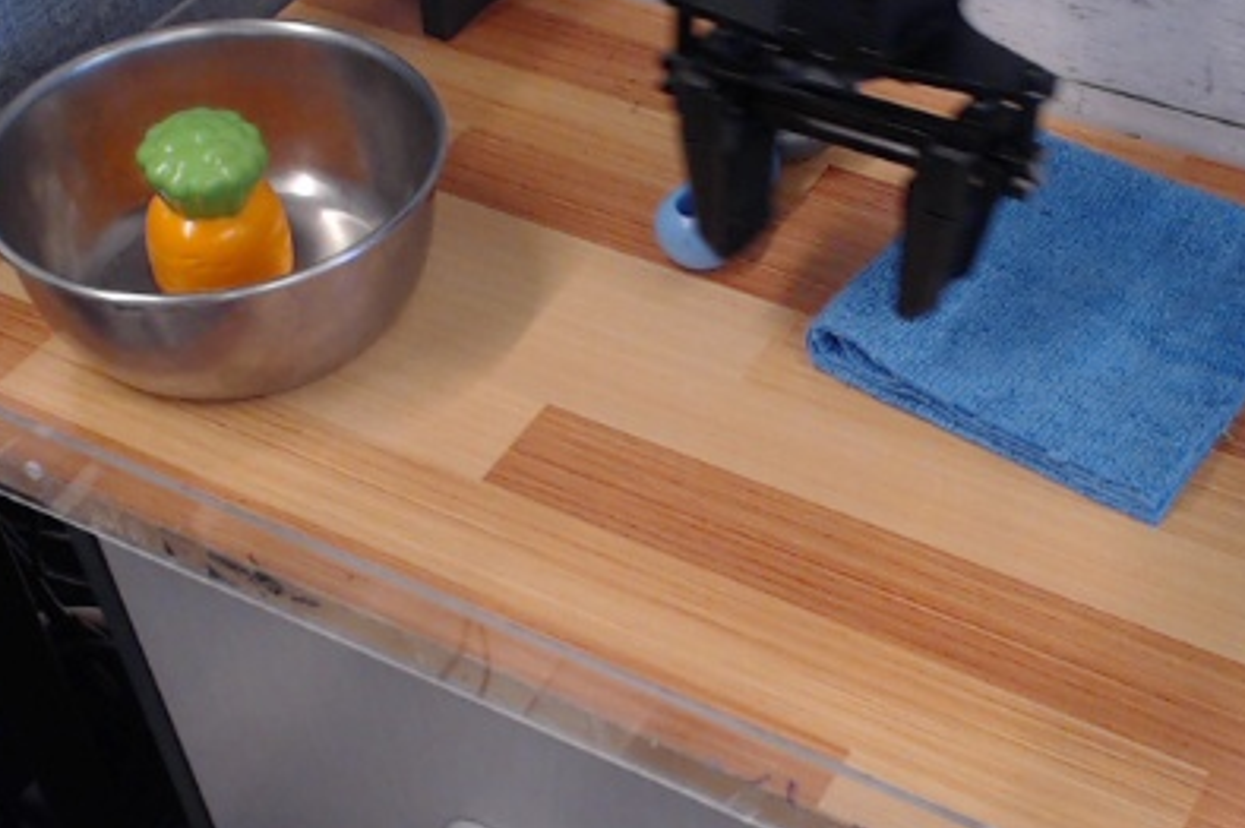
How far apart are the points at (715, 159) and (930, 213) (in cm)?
5.8
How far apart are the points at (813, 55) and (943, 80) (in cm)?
3.1
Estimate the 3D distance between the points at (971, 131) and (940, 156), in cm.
1.0
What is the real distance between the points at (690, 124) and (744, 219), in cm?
3.3
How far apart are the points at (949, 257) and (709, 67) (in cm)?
7.5
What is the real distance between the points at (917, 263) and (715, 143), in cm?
5.9
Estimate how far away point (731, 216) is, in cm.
48.9
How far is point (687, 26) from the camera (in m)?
0.47
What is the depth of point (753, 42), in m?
0.48
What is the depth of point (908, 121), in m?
0.46
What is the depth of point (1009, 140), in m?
0.45
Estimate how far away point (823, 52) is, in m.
0.45
